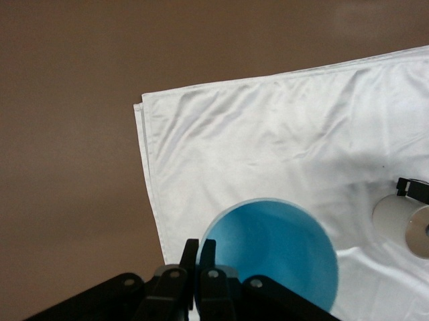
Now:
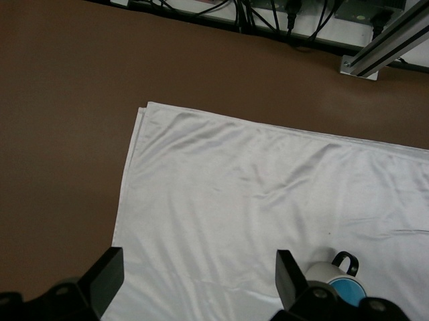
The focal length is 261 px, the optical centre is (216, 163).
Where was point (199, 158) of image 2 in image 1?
[223, 138]
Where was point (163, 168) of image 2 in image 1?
[188, 163]
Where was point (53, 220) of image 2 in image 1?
[93, 259]
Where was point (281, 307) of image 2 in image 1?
[357, 256]
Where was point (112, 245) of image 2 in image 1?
[166, 260]
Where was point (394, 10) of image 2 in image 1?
out of view
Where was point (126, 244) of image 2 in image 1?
[179, 254]
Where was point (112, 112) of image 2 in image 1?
[106, 120]
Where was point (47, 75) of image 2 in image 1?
[10, 105]
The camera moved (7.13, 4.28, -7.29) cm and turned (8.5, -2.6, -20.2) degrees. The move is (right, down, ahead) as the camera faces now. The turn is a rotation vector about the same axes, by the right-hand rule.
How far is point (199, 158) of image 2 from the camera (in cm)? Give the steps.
In image 1: (223, 138)
Lens distortion: small
With the camera's turn undone = (223, 138) rotated by (-8.5, 2.6, 20.2) degrees = (236, 182)
Disparity in x = 236 − 199 = 37 px
Pixels from centre = 236 − 216 = 20 px
Depth = (focal length × move right − pixels from centre × move ahead) ÷ disparity = (261 × 7.13 − 20 × (-7.29)) ÷ 37 = (1860.93 − (-145.8)) ÷ 37 = 2006.73 ÷ 37 = 54.2 cm
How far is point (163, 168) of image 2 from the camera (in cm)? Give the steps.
In image 1: (188, 163)
Lens distortion: small
With the camera's turn undone = (188, 163) rotated by (-8.5, 2.6, 20.2) degrees = (194, 193)
Disparity in x = 194 − 163 = 31 px
Pixels from centre = 194 − 216 = -22 px
Depth = (focal length × move right − pixels from centre × move ahead) ÷ disparity = (261 × 7.13 − (-22) × (-7.29)) ÷ 31 = (1860.93 − 160.38) ÷ 31 = 1700.55 ÷ 31 = 54.9 cm
